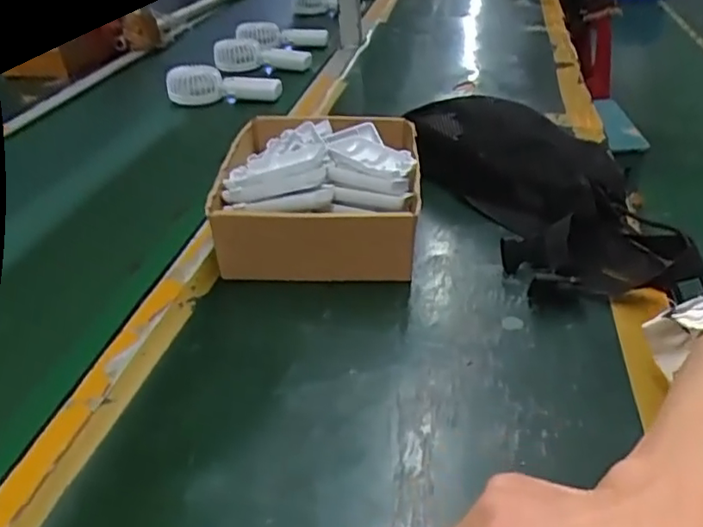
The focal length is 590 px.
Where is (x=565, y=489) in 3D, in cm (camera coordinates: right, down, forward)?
(8.3, 8.8, 22.9)

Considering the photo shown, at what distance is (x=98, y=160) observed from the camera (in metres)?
1.093

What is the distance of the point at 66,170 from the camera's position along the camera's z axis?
110.9 cm

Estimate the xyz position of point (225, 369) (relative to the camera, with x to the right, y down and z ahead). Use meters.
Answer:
(-0.095, 0.080, 0.444)

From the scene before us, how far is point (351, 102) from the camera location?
3.582 feet

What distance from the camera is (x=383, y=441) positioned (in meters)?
0.380

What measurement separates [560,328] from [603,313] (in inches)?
1.76

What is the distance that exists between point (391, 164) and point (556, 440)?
1.021 feet

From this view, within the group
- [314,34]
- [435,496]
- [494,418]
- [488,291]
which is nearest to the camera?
[435,496]

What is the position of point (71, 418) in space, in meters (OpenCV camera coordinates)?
(-0.192, 0.107, 0.406)

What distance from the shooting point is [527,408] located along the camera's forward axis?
15.74 inches

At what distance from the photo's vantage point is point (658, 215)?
8.041ft

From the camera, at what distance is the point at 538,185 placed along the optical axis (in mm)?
609

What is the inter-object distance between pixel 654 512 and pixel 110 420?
1.086ft

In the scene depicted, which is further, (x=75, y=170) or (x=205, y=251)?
(x=75, y=170)

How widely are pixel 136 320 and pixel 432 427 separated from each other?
26.2 centimetres

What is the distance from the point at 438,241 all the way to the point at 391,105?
0.600m

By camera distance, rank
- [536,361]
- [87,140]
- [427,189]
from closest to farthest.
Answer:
[536,361]
[427,189]
[87,140]

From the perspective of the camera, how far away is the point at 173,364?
0.448m

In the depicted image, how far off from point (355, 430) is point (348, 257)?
17.0 cm

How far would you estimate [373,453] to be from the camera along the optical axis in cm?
37.2

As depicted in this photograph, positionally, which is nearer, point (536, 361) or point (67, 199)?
point (536, 361)

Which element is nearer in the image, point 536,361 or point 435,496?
point 435,496
